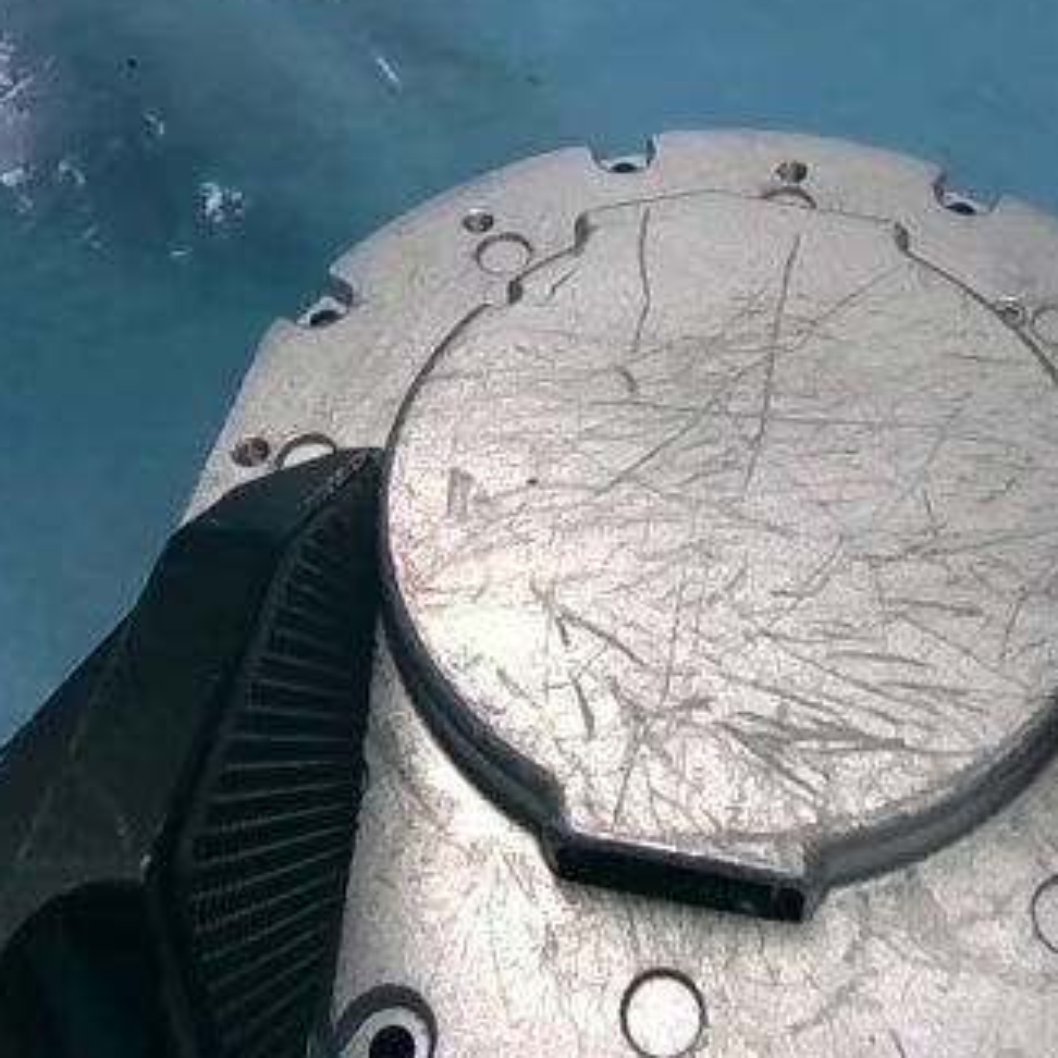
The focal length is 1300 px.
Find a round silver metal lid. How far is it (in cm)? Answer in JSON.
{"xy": [746, 504], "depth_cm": 9.7}
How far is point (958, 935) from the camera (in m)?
0.082
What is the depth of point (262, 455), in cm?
10.9
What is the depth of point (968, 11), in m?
0.217
